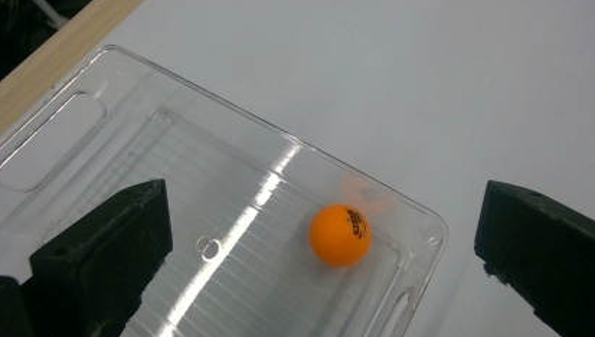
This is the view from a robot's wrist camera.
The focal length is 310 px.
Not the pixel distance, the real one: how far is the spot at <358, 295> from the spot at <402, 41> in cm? 23.4 cm
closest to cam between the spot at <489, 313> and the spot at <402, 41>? The spot at <489, 313>
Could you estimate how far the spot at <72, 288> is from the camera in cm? 5.4 cm
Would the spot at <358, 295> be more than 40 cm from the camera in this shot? No
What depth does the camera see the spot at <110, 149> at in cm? 28.2 cm
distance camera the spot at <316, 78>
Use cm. 29.1 cm
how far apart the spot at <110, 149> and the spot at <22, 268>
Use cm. 11.5 cm
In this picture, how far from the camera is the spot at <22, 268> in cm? 24.6 cm
